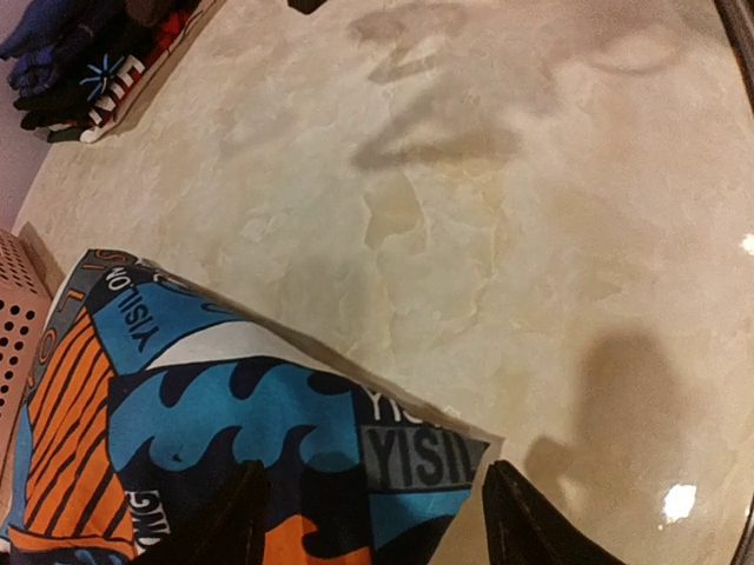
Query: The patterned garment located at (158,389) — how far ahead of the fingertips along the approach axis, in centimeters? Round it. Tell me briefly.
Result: The approach-axis offset between the TCP and the patterned garment located at (158,389) is 3 cm.
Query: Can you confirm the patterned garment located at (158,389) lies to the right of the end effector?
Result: No
